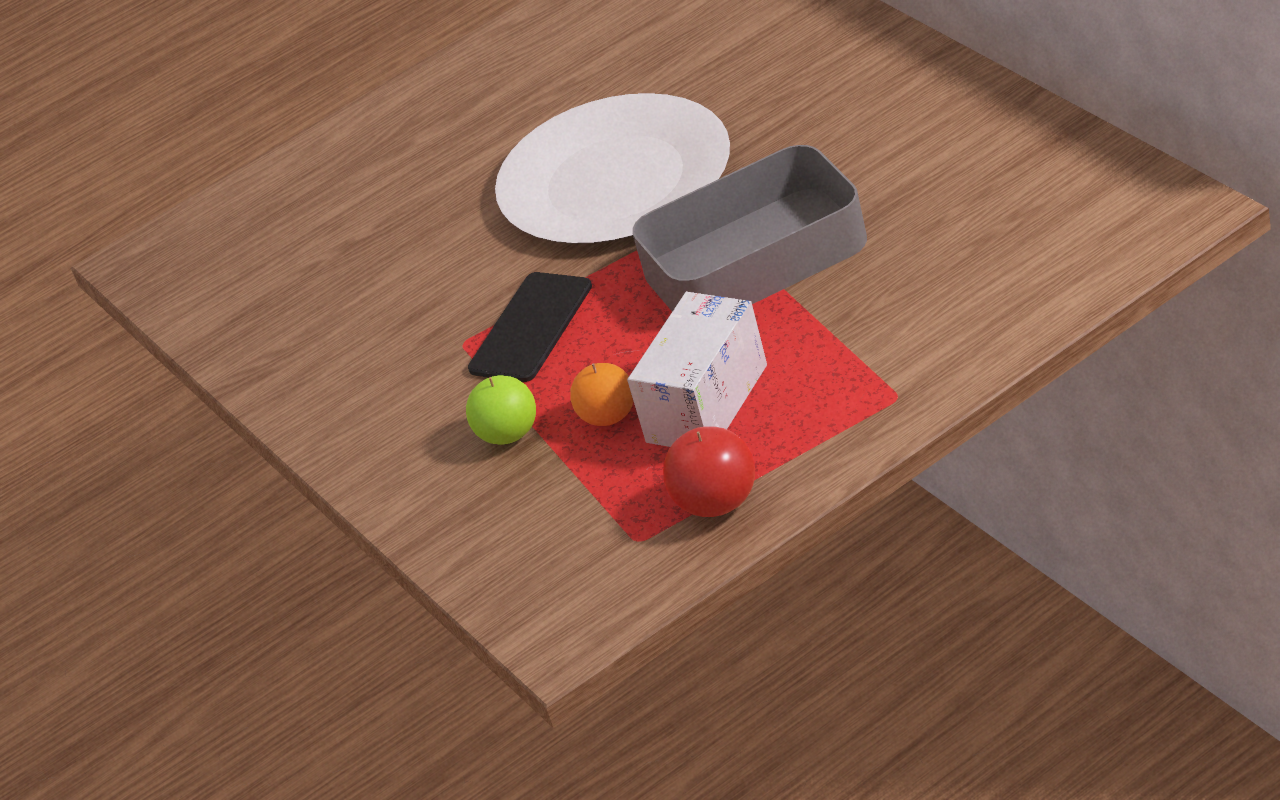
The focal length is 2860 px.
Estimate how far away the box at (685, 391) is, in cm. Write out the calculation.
Real size ≈ 15.9 cm
Edges: (651, 443), (746, 300)
Size in the image = √((746 - 651)² + (443 - 300)²) = 172 px
Distance = focal length · real size / size in the image = 2860 · 15.9 / 172 = 264.4 cm
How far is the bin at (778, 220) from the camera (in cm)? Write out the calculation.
Real size ≈ 22.3 cm
Edges: (648, 282), (854, 185)
Size in the image = √((854 - 648)² + (282 - 185)²) = 228 px
Distance = focal length · real size / size in the image = 2860 · 22.3 / 228 = 279.7 cm
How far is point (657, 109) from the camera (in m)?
3.02
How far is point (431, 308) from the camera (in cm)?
287.4
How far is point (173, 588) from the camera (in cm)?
404.7
